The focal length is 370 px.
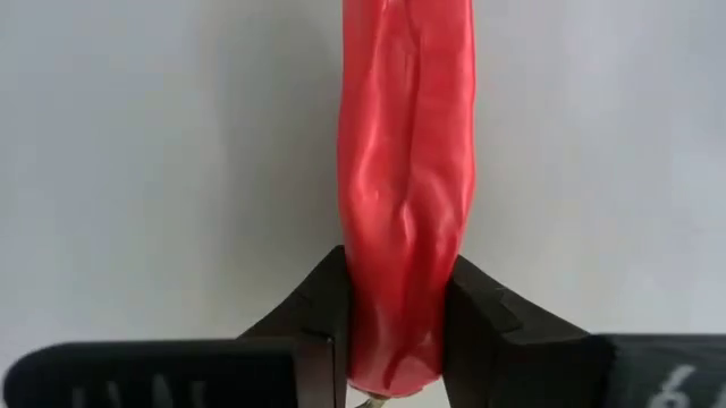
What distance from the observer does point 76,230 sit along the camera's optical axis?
10.6cm

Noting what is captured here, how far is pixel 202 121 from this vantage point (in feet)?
0.342

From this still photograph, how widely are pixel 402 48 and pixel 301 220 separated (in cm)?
5.5

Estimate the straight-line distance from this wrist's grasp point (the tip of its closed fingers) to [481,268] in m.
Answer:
0.027

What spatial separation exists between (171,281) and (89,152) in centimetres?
4.4

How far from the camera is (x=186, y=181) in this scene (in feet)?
0.348

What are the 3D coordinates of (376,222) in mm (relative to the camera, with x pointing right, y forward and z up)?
(3, 81, -5)

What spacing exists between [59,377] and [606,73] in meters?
0.137

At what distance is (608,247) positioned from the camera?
0.378 feet

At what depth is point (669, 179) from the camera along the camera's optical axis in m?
0.114

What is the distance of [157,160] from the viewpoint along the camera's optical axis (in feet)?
0.344

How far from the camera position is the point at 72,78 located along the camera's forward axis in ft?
0.331

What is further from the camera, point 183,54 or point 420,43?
point 183,54

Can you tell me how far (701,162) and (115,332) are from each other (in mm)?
188

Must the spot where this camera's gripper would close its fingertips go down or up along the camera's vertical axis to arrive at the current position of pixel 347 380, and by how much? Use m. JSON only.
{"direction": "down", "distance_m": 0.025}

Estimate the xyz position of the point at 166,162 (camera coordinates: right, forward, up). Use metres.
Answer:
(-0.056, 0.105, 0.011)

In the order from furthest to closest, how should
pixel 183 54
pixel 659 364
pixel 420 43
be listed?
pixel 183 54, pixel 420 43, pixel 659 364

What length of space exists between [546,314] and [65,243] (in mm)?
126

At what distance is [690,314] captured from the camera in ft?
0.391

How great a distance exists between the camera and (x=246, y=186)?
107 millimetres

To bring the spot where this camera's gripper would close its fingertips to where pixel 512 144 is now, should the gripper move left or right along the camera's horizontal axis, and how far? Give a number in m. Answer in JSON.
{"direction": "right", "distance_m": 0.035}

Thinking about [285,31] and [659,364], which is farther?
[285,31]

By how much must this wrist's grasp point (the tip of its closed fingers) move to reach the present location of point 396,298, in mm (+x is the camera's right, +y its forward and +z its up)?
(-3, -27, -3)

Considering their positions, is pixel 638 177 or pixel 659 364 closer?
pixel 659 364

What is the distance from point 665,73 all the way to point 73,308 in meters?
0.191

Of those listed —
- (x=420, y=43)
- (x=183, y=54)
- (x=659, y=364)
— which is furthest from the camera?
(x=183, y=54)

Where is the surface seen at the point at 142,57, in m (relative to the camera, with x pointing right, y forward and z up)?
(-0.061, 0.101, 0.040)
